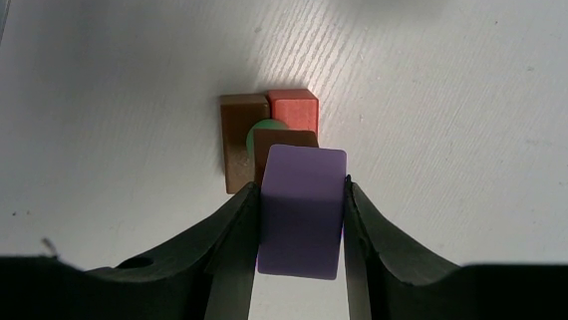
[request] If you had to move the brown block at (238, 156) by hand to line it up with the gripper, which sideways direction in the image would you move it?
[reply] right
[request] Using the lilac block at (302, 223) as the baseline, is the red-orange block at (295, 112) closer to the camera or farther from it?
[reply] farther
[request] The brown block at (238, 156) is the goal; which way does the lilac block at (302, 223) move relative to the camera: farther or closer?
[reply] farther
[request] In this photo, which way must the brown block at (238, 156) travel vertically to reach the lilac block at (302, 223): up or down?
[reply] down
